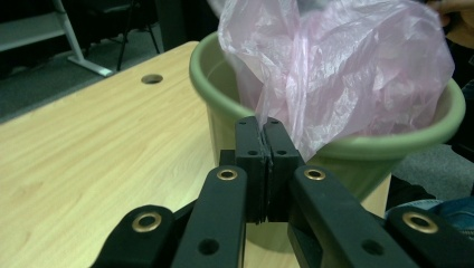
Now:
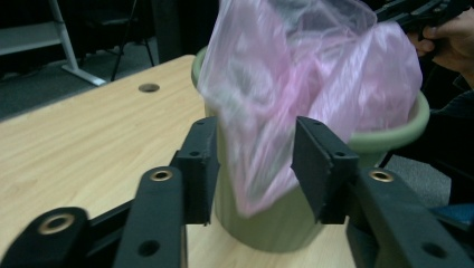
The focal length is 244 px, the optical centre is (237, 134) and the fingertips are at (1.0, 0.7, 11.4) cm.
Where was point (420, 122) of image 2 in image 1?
[455, 118]
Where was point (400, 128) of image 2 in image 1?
[431, 127]
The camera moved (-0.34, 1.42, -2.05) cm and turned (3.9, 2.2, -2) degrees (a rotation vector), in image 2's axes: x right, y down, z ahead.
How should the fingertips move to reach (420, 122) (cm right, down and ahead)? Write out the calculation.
Match in image 1: (455, 118)
Lens distortion: small
With the camera's turn undone = (455, 118) rotated by (-3.9, -2.2, 2) degrees = (439, 142)
Parallax in y = 142 - 122 = 20 px
Pixels from centre = 142 - 134 = 8 px
Depth = (focal length · move down - pixels from centre · move ahead) / parallax = (244 · 1.42 - 8 · (-2.05)) / 20 = (346.48 - (-16.4)) / 20 = 362.88 / 20 = 18.1 cm
Right of the camera ≈ 13.8 cm
Down from the camera ≈ -0.9 cm
Offset = (right, down, depth) - fingertips = (13.8, -0.9, 18.1) - (1.0, 0.7, 11.4) = (12.8, -1.6, 6.7) cm
If I closed now, would that point be between the fingertips? no
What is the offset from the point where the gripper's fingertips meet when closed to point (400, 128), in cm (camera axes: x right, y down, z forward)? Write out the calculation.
Match in image 1: (431, 127)
Lens distortion: small
With the camera's turn undone = (431, 127) rotated by (-3.9, -2.2, 2) degrees = (416, 150)
Parallax in y = 150 - 128 = 22 px
Pixels from centre = 150 - 134 = 16 px
Depth = (focal length · move down - pixels from centre · move ahead) / parallax = (244 · 1.42 - 16 · (-2.05)) / 22 = (346.48 - (-32.8)) / 22 = 379.28 / 22 = 17.2 cm
Right of the camera ≈ 11.7 cm
Down from the camera ≈ -0.4 cm
Offset = (right, down, depth) - fingertips = (11.7, -0.4, 17.2) - (1.0, 0.7, 11.4) = (10.7, -1.1, 5.8) cm
If I closed now, would that point be between the fingertips? no
